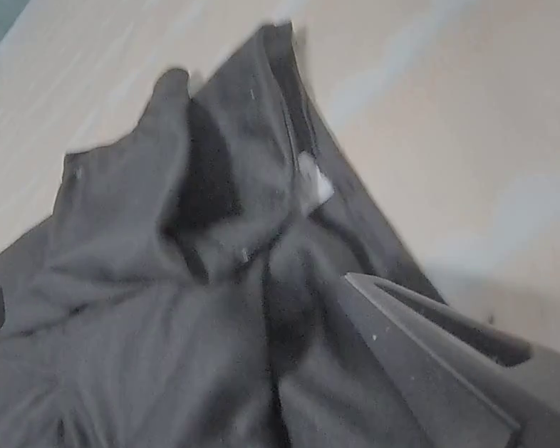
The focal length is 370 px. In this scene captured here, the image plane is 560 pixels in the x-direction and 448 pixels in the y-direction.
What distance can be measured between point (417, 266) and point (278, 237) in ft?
0.16

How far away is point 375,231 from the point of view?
0.438 feet

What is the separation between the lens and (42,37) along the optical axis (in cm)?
56.7

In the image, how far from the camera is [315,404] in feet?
0.41

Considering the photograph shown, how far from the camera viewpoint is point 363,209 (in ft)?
0.45

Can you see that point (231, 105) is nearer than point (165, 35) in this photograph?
Yes

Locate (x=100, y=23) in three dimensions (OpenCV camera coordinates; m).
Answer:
(-0.208, -0.234, 0.360)

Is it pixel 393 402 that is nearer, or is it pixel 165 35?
pixel 393 402

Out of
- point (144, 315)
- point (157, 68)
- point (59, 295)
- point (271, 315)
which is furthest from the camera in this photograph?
point (157, 68)

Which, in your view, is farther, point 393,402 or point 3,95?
point 3,95

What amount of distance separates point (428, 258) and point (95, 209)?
7.28 inches

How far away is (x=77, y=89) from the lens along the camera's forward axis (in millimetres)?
336

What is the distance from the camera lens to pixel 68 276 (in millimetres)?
203

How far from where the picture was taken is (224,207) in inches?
6.09

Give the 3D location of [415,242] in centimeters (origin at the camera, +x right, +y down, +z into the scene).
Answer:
(4.4, 0.7, 12.6)

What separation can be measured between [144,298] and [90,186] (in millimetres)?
103

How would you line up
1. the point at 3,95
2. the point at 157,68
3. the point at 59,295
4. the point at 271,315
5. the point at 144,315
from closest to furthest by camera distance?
1. the point at 271,315
2. the point at 144,315
3. the point at 59,295
4. the point at 157,68
5. the point at 3,95

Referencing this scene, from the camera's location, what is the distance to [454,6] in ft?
0.42

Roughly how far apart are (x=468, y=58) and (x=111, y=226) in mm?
188

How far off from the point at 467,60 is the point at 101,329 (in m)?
0.19

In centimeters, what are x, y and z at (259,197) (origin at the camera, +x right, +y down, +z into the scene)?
(-0.8, -1.0, 15.0)

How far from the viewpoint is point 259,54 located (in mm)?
154
